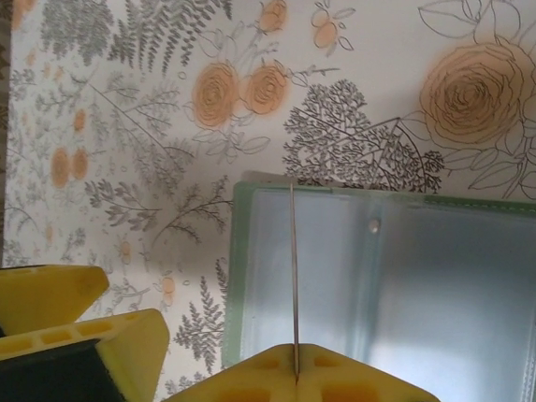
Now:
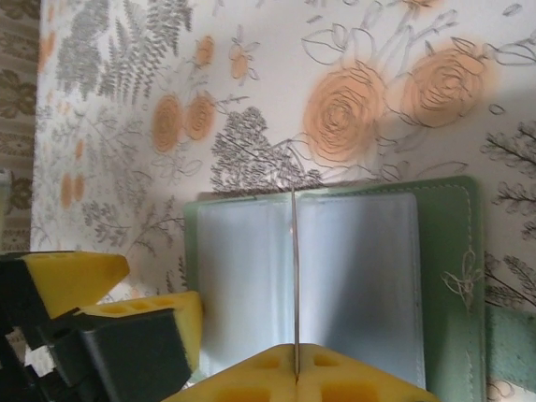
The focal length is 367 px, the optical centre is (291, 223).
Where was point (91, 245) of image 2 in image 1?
[100, 229]
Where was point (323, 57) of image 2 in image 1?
[448, 29]
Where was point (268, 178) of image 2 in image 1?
[368, 158]
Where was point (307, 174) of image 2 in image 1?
[424, 156]
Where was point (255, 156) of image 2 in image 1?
[350, 135]
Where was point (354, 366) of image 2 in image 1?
on the gripper
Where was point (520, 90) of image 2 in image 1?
out of view
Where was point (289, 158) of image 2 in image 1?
[399, 138]
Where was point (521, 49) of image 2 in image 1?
out of view
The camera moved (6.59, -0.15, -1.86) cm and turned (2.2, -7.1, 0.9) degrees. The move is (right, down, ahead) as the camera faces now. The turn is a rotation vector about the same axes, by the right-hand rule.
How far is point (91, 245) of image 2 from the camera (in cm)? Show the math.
In image 1: (100, 229)
Lens distortion: small
With the camera's turn undone = (100, 229) rotated by (-2.2, 7.1, -0.9) degrees = (155, 245)
Shift in x = 155 − 91 = 64 px
Pixels from centre = 155 − 291 = -136 px
Depth = (focal length × move right − pixels from centre × move ahead) ÷ shift = (367 × 6.59 − (-136) × (-1.86)) ÷ 64 = (2418.53 − 252.96) ÷ 64 = 2165.57 ÷ 64 = 33.8 cm
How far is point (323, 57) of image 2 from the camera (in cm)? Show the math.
In image 1: (448, 29)
Lens distortion: small
With the camera's turn undone = (448, 29) rotated by (-2.2, 7.1, -0.9) degrees = (498, 32)
Shift in x = 498 − 323 = 175 px
Pixels from centre = 498 − 291 = 207 px
Depth = (focal length × move right − pixels from centre × move ahead) ÷ shift = (367 × 6.59 − 207 × (-1.86)) ÷ 175 = (2418.53 − (-385.02)) ÷ 175 = 2803.55 ÷ 175 = 16.0 cm
